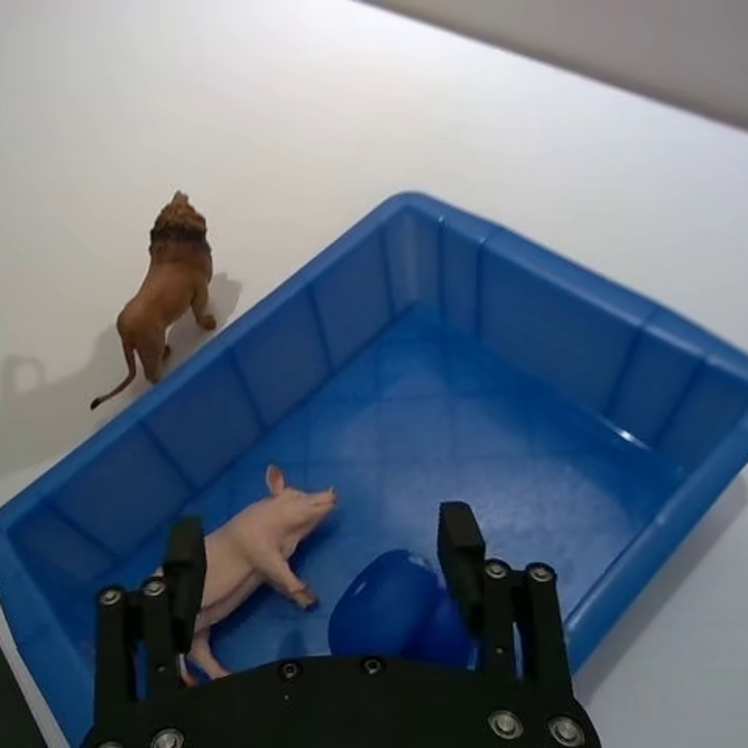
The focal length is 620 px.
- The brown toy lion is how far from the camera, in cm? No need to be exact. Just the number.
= 33
